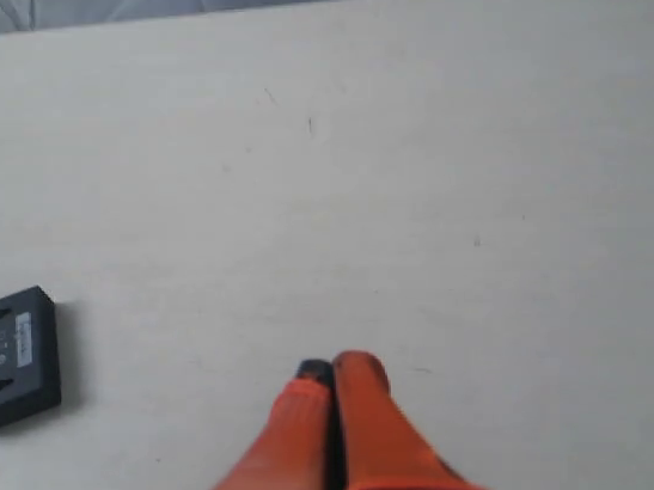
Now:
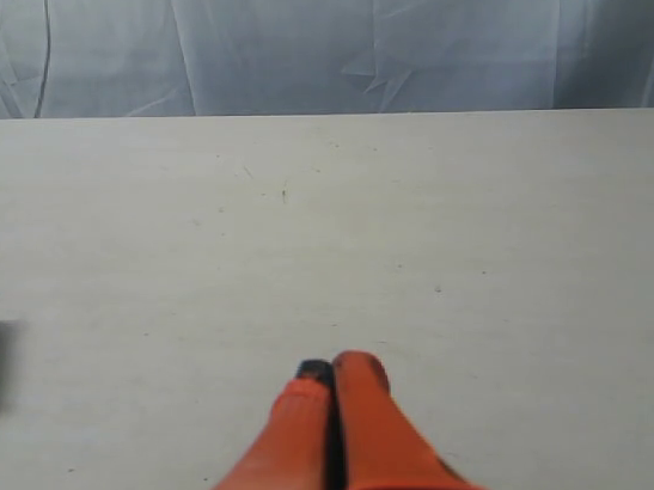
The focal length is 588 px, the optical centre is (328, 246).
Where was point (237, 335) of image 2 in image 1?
[283, 308]
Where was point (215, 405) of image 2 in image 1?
[273, 387]
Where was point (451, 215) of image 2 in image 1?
[488, 142]
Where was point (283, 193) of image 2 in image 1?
[309, 122]
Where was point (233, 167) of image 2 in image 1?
[253, 90]
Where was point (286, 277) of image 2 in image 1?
[322, 235]
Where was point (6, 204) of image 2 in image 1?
[32, 158]
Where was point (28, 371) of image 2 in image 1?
[98, 357]
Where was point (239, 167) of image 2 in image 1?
[259, 89]
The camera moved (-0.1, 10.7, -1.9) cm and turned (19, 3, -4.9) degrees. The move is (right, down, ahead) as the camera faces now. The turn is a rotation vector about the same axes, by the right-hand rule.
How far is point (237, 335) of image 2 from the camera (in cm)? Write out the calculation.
In image 1: (283, 308)
Lens distortion: small
With the camera's turn undone = (283, 308) rotated by (-19, -3, 4.9) degrees = (231, 515)
Disparity in y = 515 - 335 = 180 px
Pixels from centre = 515 - 246 = 269 px
Depth = (focal length × move down - pixels from centre × move ahead) / disparity = (588 × 10.7 - 269 × (-1.9)) / 180 = (6291.6 - (-511.1)) / 180 = 6802.7 / 180 = 37.8 cm
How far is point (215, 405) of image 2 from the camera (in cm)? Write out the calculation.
In image 1: (273, 387)
Lens distortion: small
With the camera's turn undone = (273, 387) rotated by (-19, -3, 4.9) degrees = (208, 614)
Disparity in y = 614 - 405 = 209 px
Pixels from centre = 614 - 246 = 368 px
Depth = (focal length × move down - pixels from centre × move ahead) / disparity = (588 × 10.7 - 368 × (-1.9)) / 209 = (6291.6 - (-699.2)) / 209 = 6990.8 / 209 = 33.4 cm
